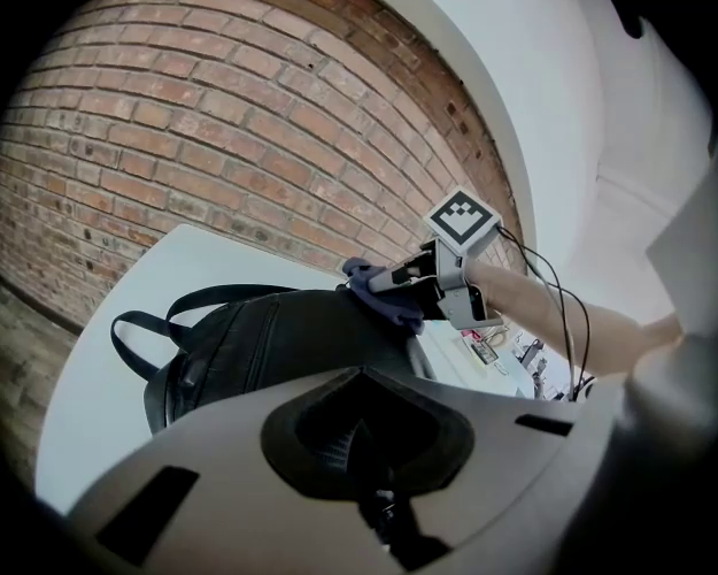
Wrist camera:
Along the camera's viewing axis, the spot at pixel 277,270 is 402 millimetres out.
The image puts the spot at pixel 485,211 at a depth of 154 millimetres.
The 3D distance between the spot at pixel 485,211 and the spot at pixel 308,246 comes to 419 millimetres.
